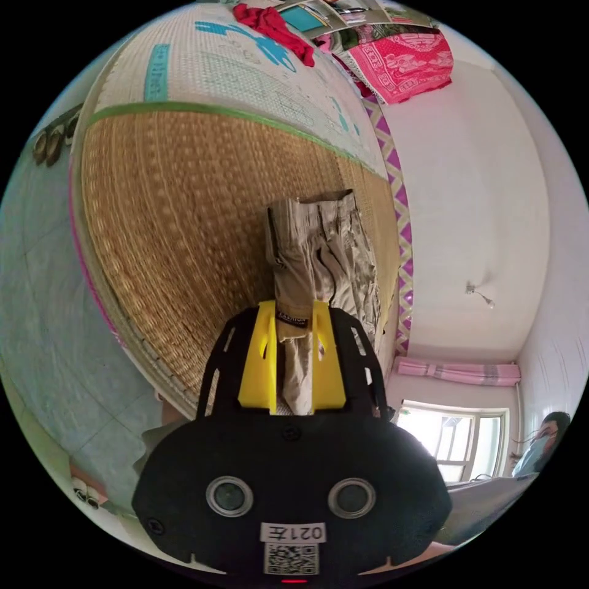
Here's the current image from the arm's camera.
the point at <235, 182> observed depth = 17.1 centimeters
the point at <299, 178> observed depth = 26.6 centimeters
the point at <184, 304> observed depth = 14.0 centimeters
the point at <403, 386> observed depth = 218.8 centimeters
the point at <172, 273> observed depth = 12.9 centimeters
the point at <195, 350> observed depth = 14.7 centimeters
